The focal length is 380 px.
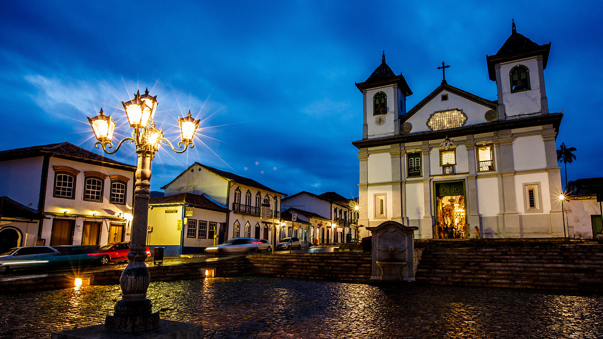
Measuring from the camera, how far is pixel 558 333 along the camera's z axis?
20.3ft

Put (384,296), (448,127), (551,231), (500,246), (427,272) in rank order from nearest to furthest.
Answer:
(384,296) → (427,272) → (500,246) → (551,231) → (448,127)

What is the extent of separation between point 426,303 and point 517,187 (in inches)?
692

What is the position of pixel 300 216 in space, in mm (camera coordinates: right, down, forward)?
(-141, 6046, 48000)

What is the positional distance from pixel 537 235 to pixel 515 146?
18.4 feet

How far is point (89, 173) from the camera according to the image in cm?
2241

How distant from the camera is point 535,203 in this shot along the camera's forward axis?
22.5m

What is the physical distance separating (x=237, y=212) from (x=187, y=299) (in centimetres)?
2508

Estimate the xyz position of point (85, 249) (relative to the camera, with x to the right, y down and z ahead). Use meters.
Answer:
(-10.36, 3.85, 18.11)

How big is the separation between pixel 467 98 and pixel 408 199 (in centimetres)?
800

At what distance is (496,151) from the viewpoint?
955 inches

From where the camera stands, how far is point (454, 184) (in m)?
25.4

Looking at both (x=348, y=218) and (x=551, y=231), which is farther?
(x=348, y=218)

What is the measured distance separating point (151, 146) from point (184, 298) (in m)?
5.29

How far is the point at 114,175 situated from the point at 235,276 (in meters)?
12.7

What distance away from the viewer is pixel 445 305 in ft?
29.2

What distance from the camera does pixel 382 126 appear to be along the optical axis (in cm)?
2803

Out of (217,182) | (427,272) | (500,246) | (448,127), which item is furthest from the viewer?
(217,182)

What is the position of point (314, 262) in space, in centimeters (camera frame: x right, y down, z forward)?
(59, 422, 1711)

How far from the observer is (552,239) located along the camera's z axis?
20.4 m

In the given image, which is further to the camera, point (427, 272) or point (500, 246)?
point (500, 246)

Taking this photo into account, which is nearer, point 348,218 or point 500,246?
point 500,246

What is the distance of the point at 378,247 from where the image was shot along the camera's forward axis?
1427 cm
